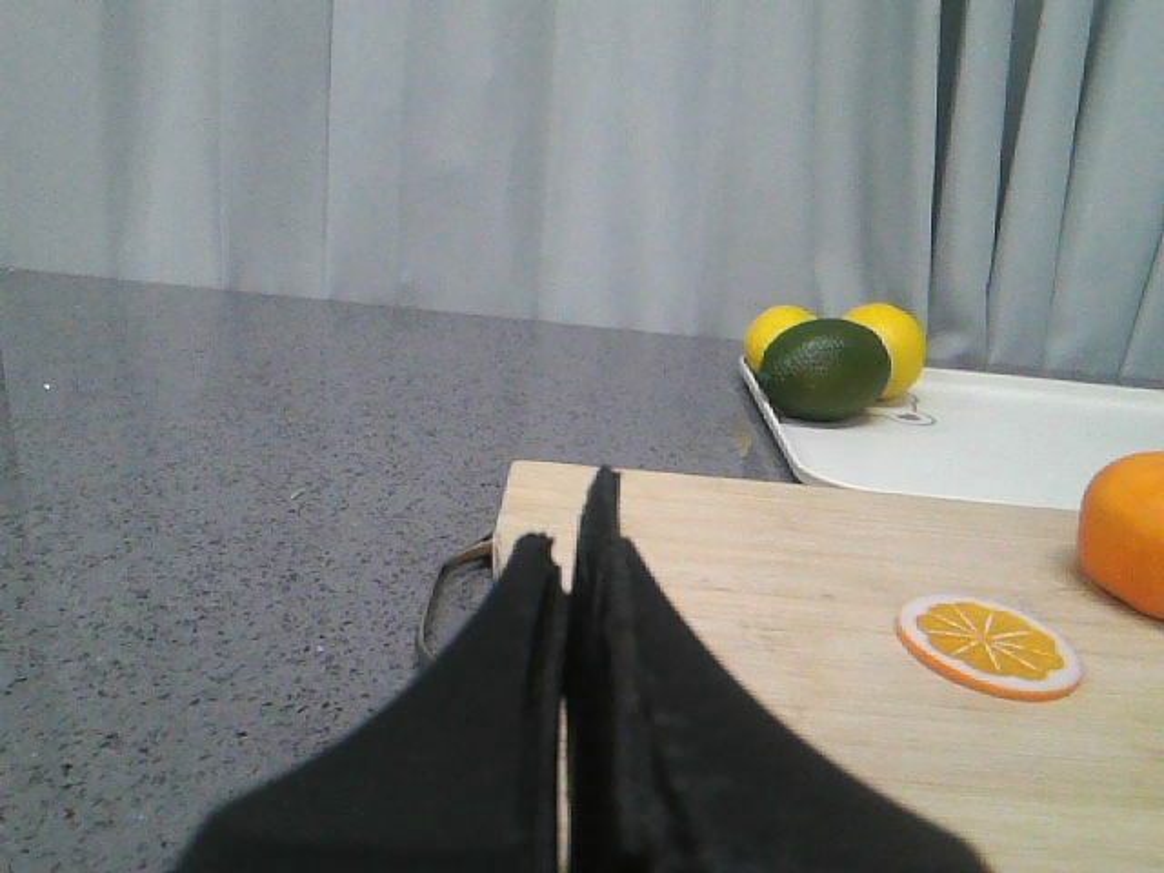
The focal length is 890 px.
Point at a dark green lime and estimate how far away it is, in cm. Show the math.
Location: (826, 368)
Opposite edges: (759, 370), (890, 370)
Apparent size = 890 - 759 = 131 px
True size ≈ 8.0 cm
Distance = focal length · true size / apparent size = 890 · 8.0 / 131 = 54.4 cm
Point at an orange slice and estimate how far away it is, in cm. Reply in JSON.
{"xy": [988, 646], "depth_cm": 29.9}
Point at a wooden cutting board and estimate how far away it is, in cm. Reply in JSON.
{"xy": [793, 577], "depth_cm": 33.9}
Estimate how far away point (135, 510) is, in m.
0.374
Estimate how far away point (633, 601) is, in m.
0.099
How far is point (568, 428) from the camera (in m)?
0.525
